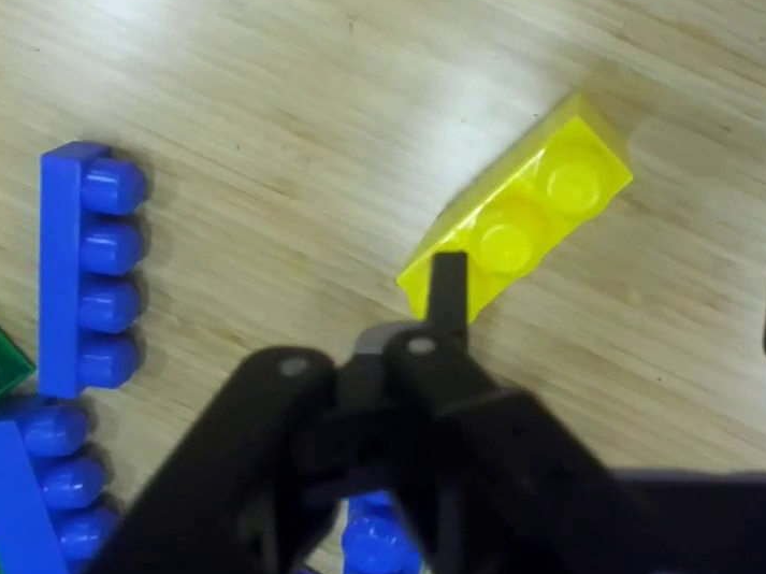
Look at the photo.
Does the blue brick near (92, 182) have a width above 80 mm? Reply YES or NO.
NO.
For a robot that picked up the yellow brick near (546, 187), which way would it carry it to reach the blue brick near (92, 182), left or right in the frame?
Left.
